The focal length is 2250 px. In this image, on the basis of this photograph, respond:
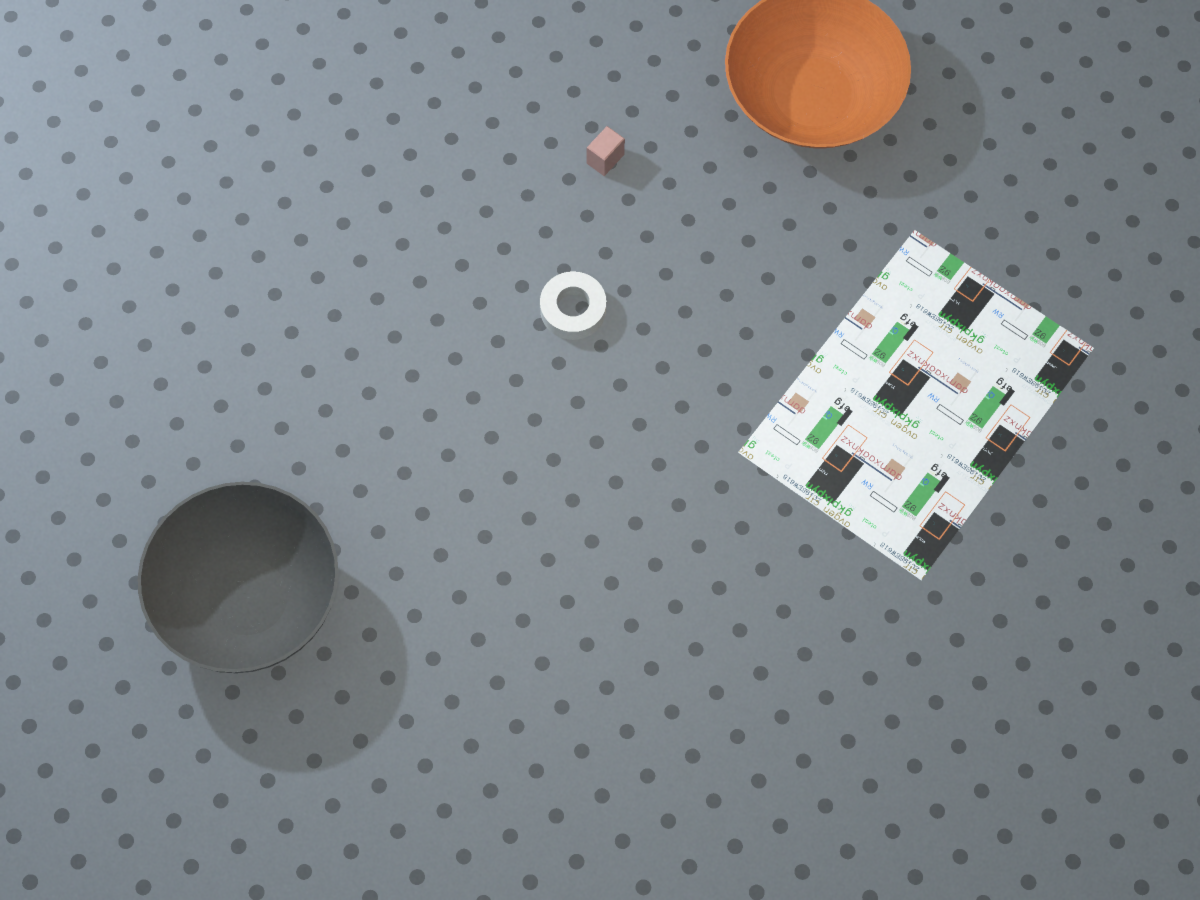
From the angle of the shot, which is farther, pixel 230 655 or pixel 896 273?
pixel 896 273

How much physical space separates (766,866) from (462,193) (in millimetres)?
726

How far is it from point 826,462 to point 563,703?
34.2cm

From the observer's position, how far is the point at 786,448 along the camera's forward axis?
7.021 ft

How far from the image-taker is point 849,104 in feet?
7.456

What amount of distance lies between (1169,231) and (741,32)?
46.8 cm

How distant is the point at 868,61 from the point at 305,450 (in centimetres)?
69.1

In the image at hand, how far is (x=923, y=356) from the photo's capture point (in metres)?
2.176

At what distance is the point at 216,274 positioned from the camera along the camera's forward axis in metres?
2.202

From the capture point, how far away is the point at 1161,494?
2126 mm

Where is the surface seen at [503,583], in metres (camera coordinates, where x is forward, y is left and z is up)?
(2.089, 0.089, -0.124)

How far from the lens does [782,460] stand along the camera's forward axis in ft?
7.006

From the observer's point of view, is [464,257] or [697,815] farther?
[464,257]

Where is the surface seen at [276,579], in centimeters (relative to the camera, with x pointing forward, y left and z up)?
(208.4, 29.9, -12.0)

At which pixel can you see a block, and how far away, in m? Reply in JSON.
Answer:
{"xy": [605, 151], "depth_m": 2.215}

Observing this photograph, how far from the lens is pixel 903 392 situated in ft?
7.093

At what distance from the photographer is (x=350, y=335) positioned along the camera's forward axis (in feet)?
7.150
